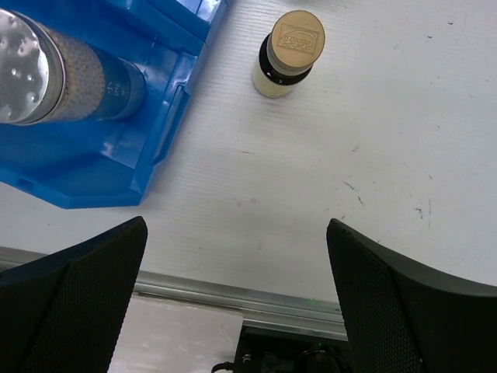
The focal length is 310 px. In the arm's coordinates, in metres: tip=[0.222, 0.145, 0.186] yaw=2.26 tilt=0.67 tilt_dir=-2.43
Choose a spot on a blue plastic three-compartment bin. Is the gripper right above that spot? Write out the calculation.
Blue plastic three-compartment bin: at (87, 163)
Spot straight below the gripper: (245, 170)
Offset right in the picture: about -0.145 m
Offset up in the picture: about 0.012 m
Picture right, in the arm's axes = (cos(yaw), sin(yaw)) = (cos(2.26), sin(2.26)) = (-0.636, 0.772)
Picture up, in the arm's axes = (-sin(yaw), cos(yaw)) = (-0.772, -0.636)
Move = offset right * picture right + offset up * picture up = -0.145 * (-0.636, 0.772) + 0.012 * (-0.772, -0.636) = (0.083, -0.120) m
Goal = tip + move = (0.222, 0.145) + (0.083, -0.120) = (0.305, 0.025) m
Distance to move = sqrt(0.083^2 + (-0.120)^2) = 0.146 m
Lined up (within 0.02 m)? 0.146 >= 0.02, so no
